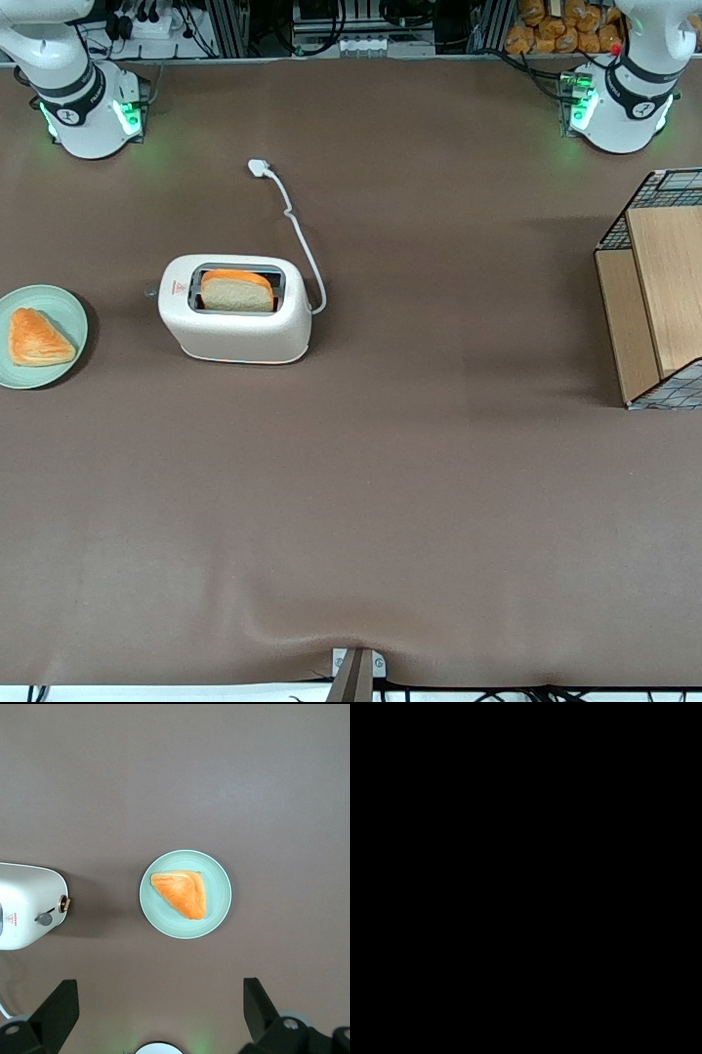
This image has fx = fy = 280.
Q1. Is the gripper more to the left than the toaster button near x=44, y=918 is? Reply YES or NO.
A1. NO

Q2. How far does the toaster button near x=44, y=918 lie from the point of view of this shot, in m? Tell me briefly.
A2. Approximately 0.501 meters.

